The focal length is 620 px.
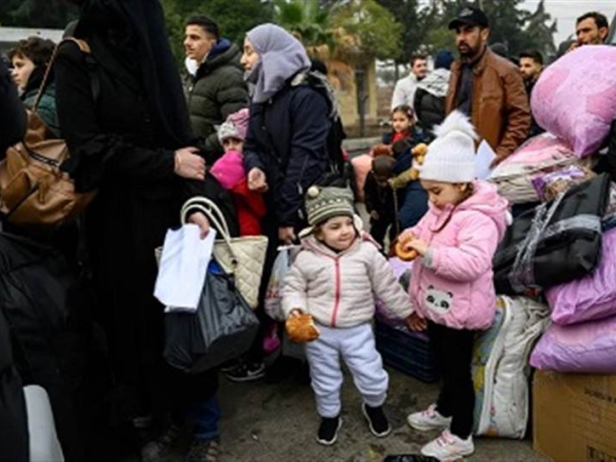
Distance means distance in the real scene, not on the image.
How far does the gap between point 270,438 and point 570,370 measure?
1416 mm

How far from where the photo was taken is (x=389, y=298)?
288 centimetres

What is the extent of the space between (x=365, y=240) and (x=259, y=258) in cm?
57

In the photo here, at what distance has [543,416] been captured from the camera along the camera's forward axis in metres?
2.65

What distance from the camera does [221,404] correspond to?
333 centimetres

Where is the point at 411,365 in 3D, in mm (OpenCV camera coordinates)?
(572, 743, 3417)

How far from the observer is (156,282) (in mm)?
2606

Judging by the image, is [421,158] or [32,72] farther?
[32,72]

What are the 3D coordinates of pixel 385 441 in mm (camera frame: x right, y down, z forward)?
(361, 985, 2896)

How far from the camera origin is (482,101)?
13.3 ft

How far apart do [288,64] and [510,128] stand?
5.64 ft

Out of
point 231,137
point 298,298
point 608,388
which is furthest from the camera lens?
point 231,137

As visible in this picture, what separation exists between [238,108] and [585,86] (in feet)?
6.60

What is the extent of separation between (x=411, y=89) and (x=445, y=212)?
5341 mm

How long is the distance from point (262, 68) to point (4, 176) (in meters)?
1.32

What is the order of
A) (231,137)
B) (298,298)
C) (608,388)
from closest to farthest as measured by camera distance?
(608,388) → (298,298) → (231,137)

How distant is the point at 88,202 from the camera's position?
8.47ft

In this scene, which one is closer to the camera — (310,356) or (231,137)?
(310,356)

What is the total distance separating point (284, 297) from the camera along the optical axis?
2851mm

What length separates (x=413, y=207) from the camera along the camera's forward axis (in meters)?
3.90

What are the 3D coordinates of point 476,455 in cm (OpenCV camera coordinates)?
(74, 99, 272)

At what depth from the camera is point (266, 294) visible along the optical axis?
3194mm
